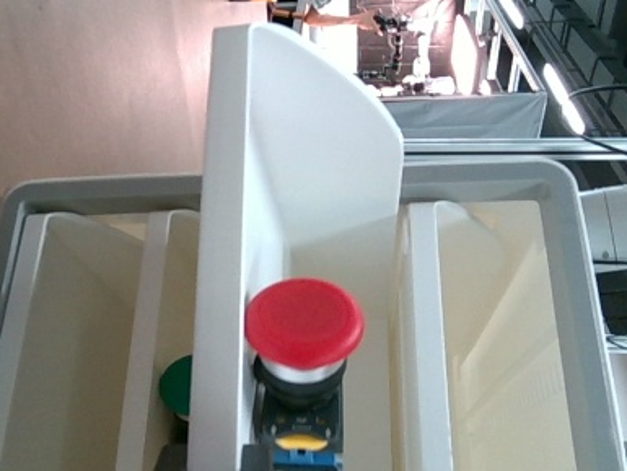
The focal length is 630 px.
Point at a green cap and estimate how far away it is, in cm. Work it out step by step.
Position in the image: (170, 385)
Opposite edges: (175, 360), (175, 414)
Span in pixels = 414 - 360 = 54 px
True span ≈ 2.7 cm
Distance from the camera = focal length * true span / span in pixels = 630 * 2.7 / 54 = 31.5 cm
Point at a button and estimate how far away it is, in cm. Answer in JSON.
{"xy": [303, 328], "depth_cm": 17.0}
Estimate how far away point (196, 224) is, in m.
0.33
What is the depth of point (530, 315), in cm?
34.7
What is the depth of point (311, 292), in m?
0.18
